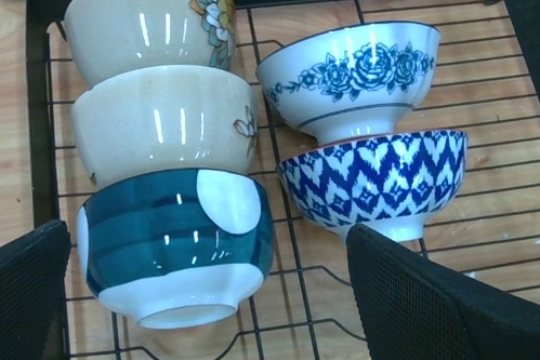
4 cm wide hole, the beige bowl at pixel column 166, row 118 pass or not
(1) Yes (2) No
(2)
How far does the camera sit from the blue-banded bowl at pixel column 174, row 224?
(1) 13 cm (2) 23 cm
(2)
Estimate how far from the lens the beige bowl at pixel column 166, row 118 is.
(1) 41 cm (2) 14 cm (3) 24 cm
(3)
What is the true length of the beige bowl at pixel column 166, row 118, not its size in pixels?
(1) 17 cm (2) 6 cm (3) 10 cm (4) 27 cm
(3)
